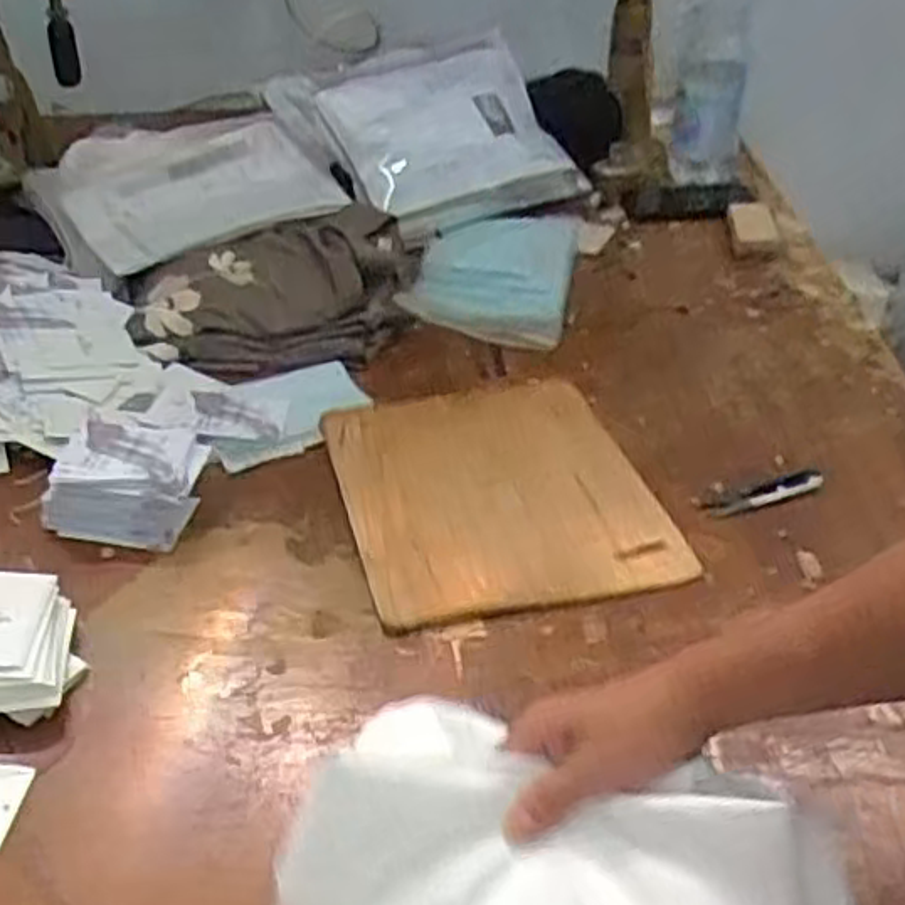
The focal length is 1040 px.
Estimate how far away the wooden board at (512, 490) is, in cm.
87.9
